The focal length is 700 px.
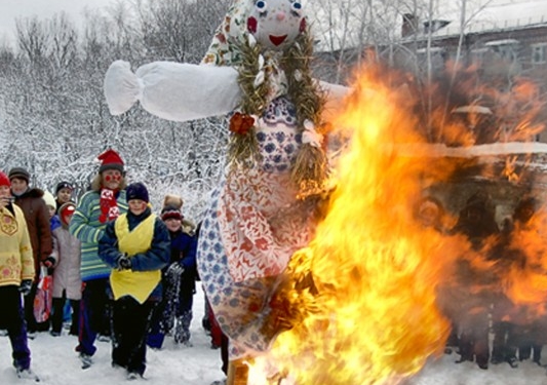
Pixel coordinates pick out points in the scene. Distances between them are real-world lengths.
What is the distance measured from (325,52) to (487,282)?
1646mm

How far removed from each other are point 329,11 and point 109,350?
408 centimetres

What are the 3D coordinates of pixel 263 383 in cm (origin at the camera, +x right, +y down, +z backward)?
(-6, 110, -397)

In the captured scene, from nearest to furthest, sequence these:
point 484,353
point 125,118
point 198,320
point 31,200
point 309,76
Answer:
point 309,76
point 484,353
point 31,200
point 198,320
point 125,118

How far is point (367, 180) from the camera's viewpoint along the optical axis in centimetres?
349

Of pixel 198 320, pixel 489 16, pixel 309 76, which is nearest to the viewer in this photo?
pixel 489 16

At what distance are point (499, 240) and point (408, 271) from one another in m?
0.49

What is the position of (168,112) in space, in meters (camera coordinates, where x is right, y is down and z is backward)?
(-0.53, -0.41, -3.62)

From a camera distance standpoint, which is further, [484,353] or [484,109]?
[484,353]

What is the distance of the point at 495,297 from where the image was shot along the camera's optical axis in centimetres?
394

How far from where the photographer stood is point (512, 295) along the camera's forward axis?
12.8 feet

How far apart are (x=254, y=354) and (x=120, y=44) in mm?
23338

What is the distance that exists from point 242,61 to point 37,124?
25792 millimetres

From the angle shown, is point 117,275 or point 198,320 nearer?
point 117,275

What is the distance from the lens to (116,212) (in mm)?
6604

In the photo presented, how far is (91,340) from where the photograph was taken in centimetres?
661

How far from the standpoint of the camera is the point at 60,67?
3116 centimetres

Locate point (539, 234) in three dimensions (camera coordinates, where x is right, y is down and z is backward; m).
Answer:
(1.30, 0.20, -3.36)

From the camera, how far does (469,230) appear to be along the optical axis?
3.48 metres

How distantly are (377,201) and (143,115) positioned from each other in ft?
73.8

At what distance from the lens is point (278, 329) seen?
3.56 metres

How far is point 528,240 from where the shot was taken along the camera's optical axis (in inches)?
136
